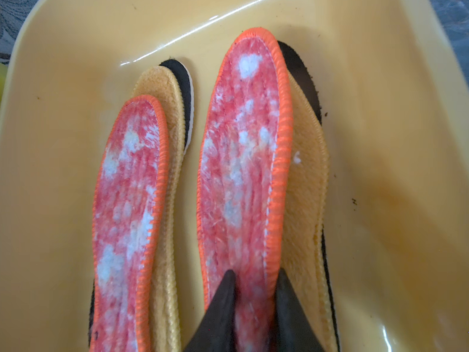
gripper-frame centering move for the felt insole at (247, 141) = 4 millimeters left, 54 millimeters up.
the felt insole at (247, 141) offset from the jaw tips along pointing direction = 34 millimeters.
